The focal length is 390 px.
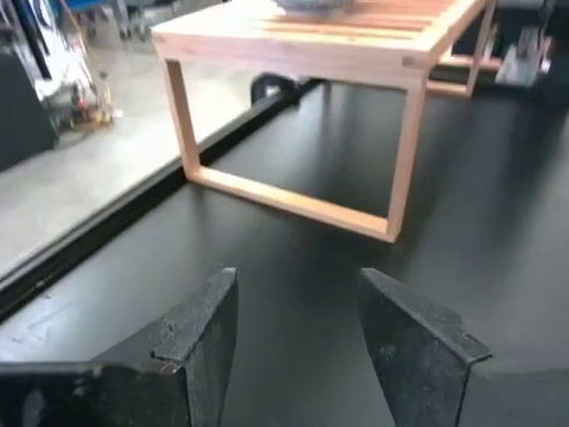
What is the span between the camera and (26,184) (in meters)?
2.173

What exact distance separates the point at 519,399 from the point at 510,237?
1.151 ft

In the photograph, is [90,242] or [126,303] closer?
[126,303]

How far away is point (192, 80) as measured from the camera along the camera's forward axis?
3.445 metres

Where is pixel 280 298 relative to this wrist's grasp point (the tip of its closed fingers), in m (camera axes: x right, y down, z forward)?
(-0.008, 0.049, 0.202)

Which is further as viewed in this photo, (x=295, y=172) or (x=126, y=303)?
(x=295, y=172)

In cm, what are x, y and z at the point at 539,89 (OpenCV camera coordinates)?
(37.7, -18.3, 58.5)

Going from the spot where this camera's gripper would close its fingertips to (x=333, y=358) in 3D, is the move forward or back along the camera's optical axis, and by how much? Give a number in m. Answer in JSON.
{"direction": "forward", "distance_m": 0.158}

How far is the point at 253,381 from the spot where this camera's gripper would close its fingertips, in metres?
0.177

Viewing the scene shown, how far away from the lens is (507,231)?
1.181 ft

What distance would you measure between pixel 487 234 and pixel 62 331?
1.231 ft

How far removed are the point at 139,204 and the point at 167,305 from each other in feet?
0.478

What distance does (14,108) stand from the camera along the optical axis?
223.3cm

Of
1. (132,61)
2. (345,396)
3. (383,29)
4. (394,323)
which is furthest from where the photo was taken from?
(132,61)

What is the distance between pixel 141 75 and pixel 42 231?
7.718 feet

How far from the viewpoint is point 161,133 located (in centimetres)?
262.1

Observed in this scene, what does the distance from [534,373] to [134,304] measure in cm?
31.4

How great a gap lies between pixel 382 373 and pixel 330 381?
181 mm

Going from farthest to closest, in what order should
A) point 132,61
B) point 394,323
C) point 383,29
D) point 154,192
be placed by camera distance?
1. point 132,61
2. point 154,192
3. point 383,29
4. point 394,323

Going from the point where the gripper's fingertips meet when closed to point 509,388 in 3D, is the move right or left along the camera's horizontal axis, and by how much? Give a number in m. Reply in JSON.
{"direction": "right", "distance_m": 0.025}

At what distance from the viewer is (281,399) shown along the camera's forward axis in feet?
0.809

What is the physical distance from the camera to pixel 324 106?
24.16 inches

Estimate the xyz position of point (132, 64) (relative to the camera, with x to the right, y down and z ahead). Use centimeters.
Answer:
(-160.7, -156.7, 396.3)

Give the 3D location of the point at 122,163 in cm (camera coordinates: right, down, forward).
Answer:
(-99.4, -30.9, 230.5)

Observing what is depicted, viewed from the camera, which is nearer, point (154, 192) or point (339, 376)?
point (339, 376)

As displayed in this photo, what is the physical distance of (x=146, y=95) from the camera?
3213 mm

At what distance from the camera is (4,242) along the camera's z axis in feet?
5.725
